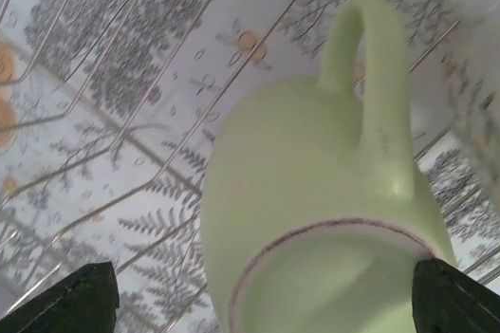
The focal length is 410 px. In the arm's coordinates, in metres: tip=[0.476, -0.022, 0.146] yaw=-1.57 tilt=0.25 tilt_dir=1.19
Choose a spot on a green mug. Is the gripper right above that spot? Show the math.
Green mug: at (322, 220)
Where the gripper would land: (262, 282)
Offset right in the image ≈ 0.013 m
Offset up in the image ≈ 0.018 m
Image right, in the arm's axes = (cos(yaw), sin(yaw)) = (cos(-1.57), sin(-1.57)) = (0.001, -1.000)
Image up, in the arm's axes = (-sin(yaw), cos(yaw)) = (1.000, 0.001)
Move = offset right * image right + offset up * image up = 0.013 * (0.001, -1.000) + 0.018 * (1.000, 0.001) = (0.018, -0.013) m
New position = tip + move = (0.476, -0.022) + (0.018, -0.013) = (0.494, -0.035) m
Length of the move = sqrt(0.018^2 + (-0.013)^2) = 0.022 m
Lined up (within 0.02 m)? 0.022 >= 0.02, so no
